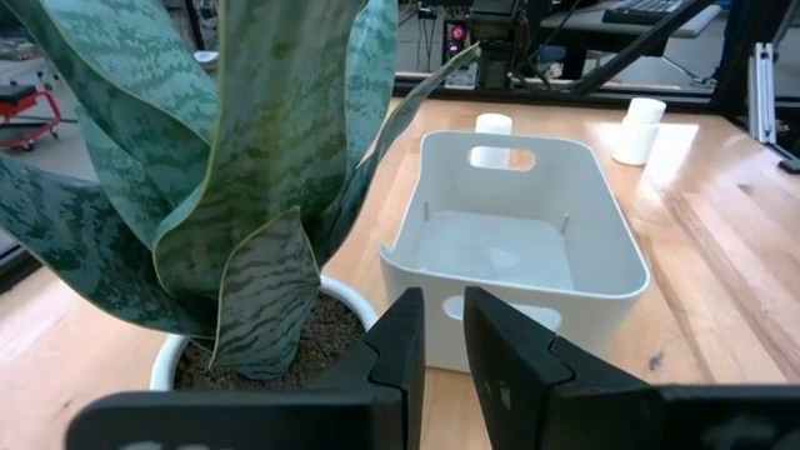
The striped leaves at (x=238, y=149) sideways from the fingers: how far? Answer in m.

Left 0.040 m.

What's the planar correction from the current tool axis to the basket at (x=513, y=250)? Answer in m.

Right 0.081 m, down 0.077 m.

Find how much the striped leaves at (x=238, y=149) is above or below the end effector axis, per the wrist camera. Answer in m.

Up 0.044 m.

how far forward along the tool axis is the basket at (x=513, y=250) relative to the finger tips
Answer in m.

About 0.216 m.

